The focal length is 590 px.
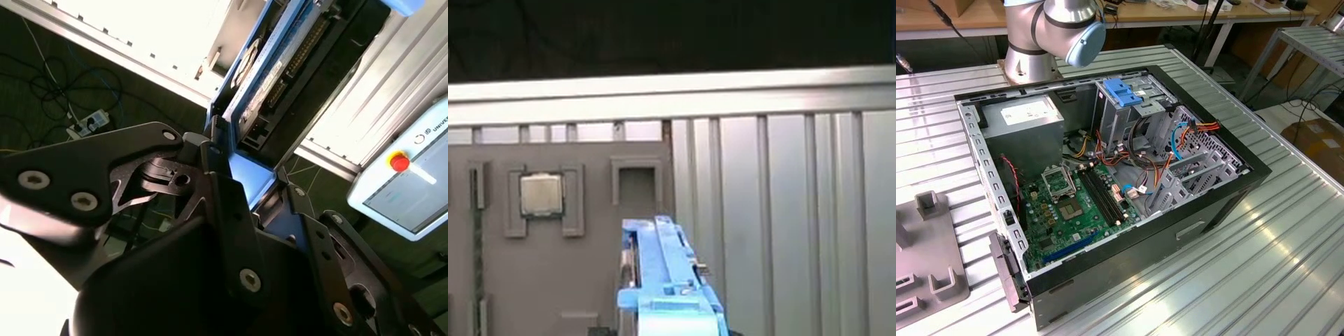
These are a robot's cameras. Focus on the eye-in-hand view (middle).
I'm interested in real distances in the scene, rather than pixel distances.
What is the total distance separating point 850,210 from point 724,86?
149mm

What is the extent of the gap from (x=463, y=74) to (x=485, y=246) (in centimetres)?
89.5

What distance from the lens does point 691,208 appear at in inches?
19.94

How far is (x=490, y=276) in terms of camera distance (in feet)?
1.592

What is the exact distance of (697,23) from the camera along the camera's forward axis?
132.6 centimetres

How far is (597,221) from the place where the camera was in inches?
19.29

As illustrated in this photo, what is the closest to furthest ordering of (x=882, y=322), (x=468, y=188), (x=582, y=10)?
(x=468, y=188), (x=882, y=322), (x=582, y=10)

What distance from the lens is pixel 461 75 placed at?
127.6cm

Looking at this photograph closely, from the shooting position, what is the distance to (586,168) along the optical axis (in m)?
0.486

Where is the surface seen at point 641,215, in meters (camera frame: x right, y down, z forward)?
(-0.026, 0.039, 0.493)

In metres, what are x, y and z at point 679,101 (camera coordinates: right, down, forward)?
(0.005, -0.056, 0.499)

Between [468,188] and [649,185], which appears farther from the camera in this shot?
[649,185]

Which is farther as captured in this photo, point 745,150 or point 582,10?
point 582,10

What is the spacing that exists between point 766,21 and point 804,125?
2.922ft

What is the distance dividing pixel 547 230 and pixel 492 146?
0.273 ft

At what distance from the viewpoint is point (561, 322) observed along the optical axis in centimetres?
49.3

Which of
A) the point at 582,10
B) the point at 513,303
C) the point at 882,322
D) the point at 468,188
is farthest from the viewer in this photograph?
the point at 582,10

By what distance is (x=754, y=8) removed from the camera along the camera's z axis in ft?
4.395

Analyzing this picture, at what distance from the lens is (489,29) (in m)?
1.276

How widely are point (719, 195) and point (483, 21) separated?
960 mm

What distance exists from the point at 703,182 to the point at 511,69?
90.0 centimetres

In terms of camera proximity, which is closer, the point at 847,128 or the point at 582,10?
the point at 847,128

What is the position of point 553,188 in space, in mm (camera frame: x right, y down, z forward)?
(-96, 16, 473)
